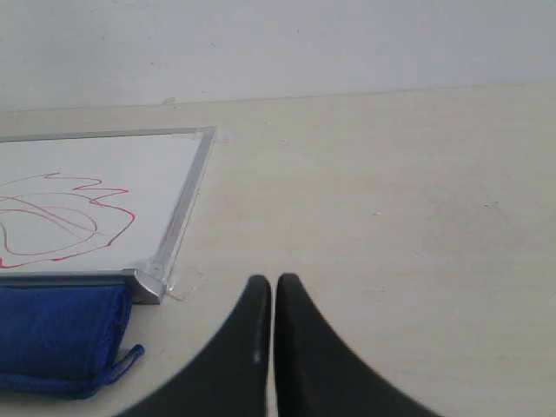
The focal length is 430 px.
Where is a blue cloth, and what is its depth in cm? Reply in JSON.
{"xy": [61, 334], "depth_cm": 29.9}
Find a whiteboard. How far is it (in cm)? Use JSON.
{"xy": [89, 204], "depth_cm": 47.3}
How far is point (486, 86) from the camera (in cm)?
64.4
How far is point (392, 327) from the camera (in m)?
0.316
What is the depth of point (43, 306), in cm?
31.8
